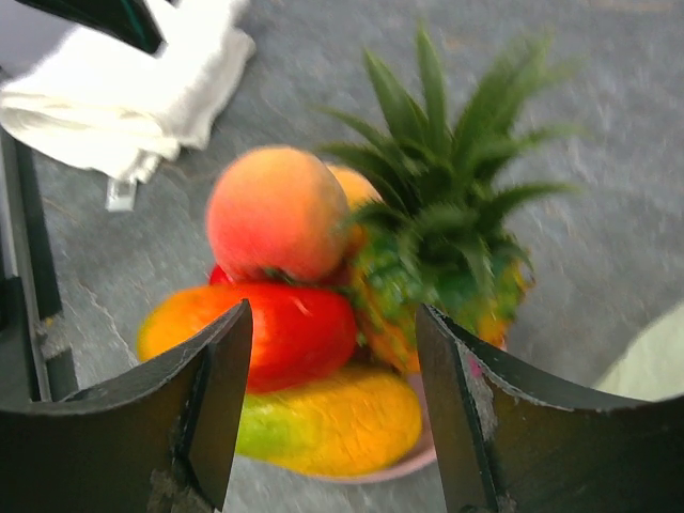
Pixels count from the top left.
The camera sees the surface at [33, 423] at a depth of 4 centimeters.
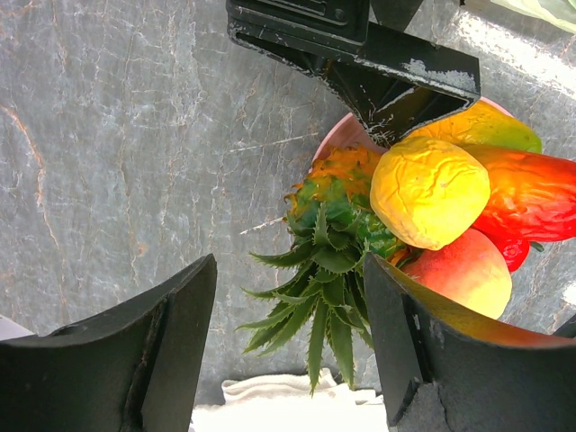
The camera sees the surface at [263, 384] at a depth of 46 centimeters.
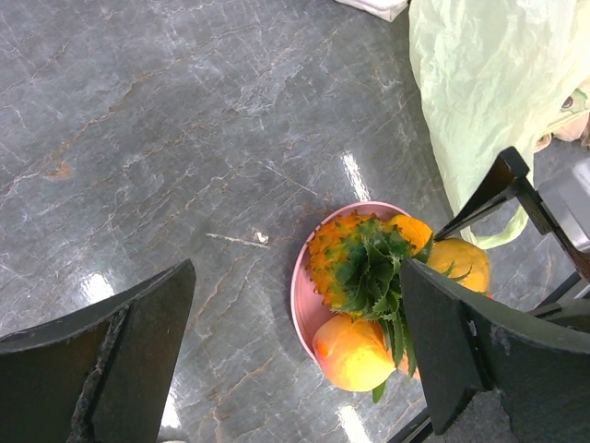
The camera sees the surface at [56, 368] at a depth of 7 centimeters.
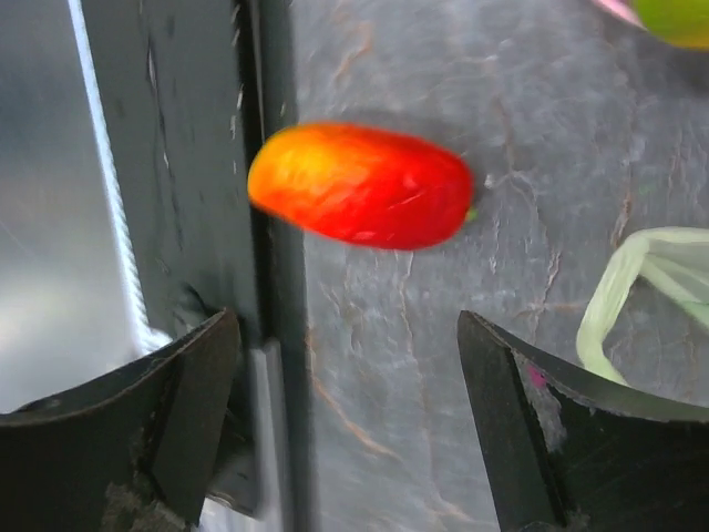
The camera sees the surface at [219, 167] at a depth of 27 centimeters.
